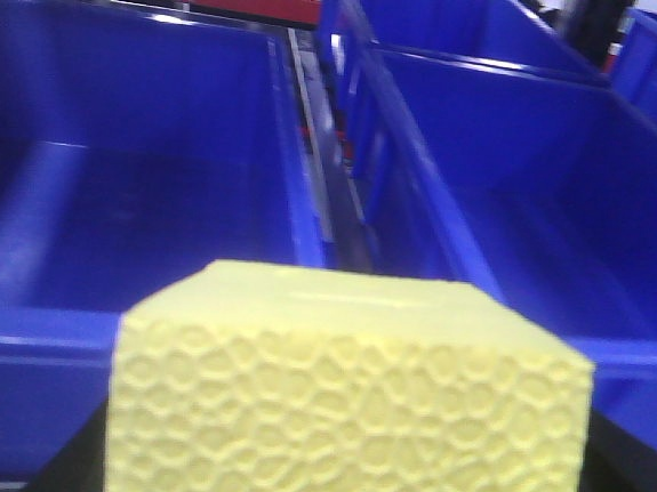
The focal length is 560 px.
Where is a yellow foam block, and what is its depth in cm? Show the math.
Location: (345, 421)
Edge pixels: (109, 404), (590, 404)
Apparent size = 590 − 109 = 481 px
Real size ≈ 6.1 cm
Depth = focal length × real size / apparent size = 560 × 6.1 / 481 = 7.1 cm
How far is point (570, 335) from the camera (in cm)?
59.5
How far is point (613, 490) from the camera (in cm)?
7.8
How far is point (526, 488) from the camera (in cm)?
7.3
